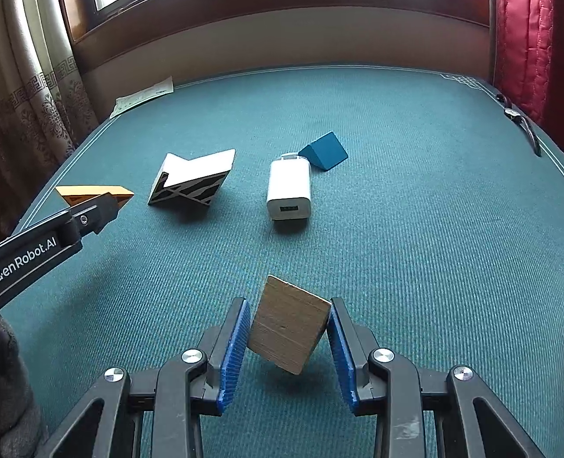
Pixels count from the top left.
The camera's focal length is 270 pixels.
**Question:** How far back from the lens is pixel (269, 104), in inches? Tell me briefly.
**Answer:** Somewhere near 13.0 inches.

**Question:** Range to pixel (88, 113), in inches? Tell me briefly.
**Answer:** Estimated at 22.4 inches.

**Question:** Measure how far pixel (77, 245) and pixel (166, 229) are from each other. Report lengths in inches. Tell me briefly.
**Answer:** Just about 4.3 inches.

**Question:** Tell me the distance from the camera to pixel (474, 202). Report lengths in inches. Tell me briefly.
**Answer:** Looks like 6.9 inches.

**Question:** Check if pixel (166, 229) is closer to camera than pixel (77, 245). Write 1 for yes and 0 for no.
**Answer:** 0

